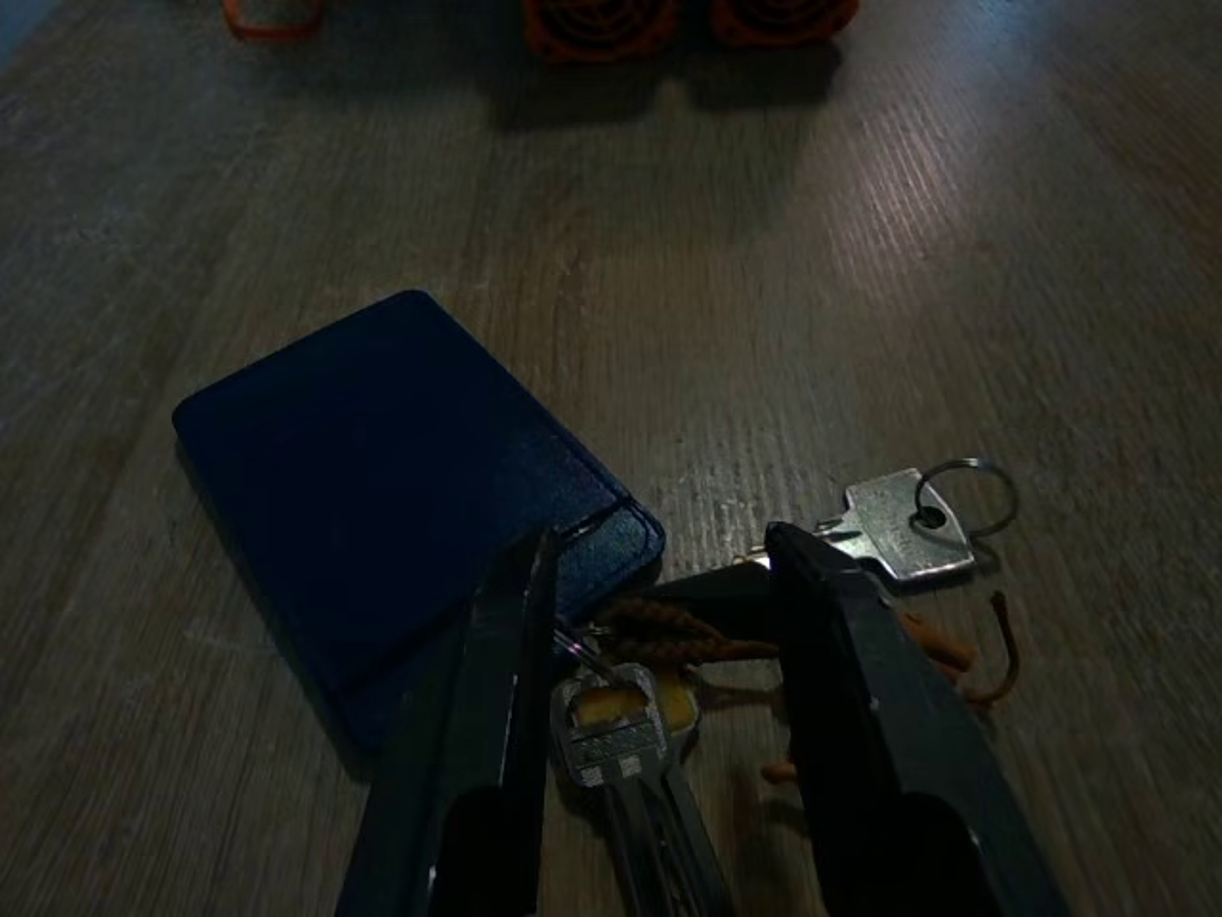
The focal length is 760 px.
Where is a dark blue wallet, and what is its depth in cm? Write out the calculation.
Pixel: (375, 459)
Endpoints: (256, 591), (541, 405)
Size in pixels = √((541 − 256)² + (591 − 405)²) = 340 px
Real size ≈ 7.6 cm
Distance = focal length × real size / size in pixels = 760 × 7.6 / 340 = 17.0 cm
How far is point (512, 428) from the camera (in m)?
0.182
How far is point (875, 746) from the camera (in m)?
0.068
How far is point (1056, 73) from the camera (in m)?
0.284
